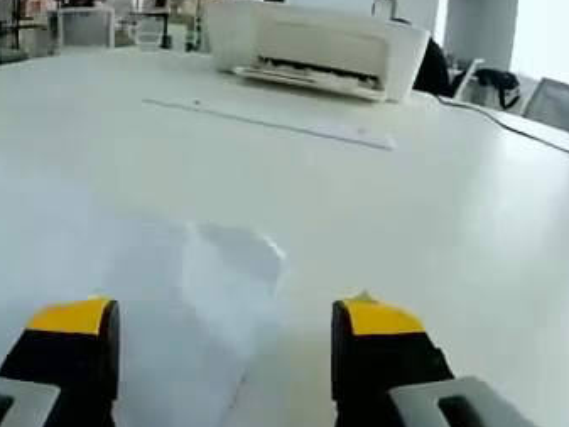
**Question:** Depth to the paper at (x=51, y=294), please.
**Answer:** The estimated depth of the paper at (x=51, y=294) from the camera is 11.6 cm.

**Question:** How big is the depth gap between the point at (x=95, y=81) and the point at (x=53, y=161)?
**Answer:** From the viewpoint, the point at (x=95, y=81) is farther than the point at (x=53, y=161) by approximately 24.7 cm.

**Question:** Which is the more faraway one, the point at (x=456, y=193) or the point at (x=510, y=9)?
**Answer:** Of the point at (x=456, y=193) and the point at (x=510, y=9), the more remote from the camera is the point at (x=510, y=9).

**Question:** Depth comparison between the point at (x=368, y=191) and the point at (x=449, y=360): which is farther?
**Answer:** Measured from the camera, the farther of the point at (x=368, y=191) and the point at (x=449, y=360) is the point at (x=368, y=191).

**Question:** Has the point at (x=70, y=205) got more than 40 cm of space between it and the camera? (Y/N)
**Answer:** N.

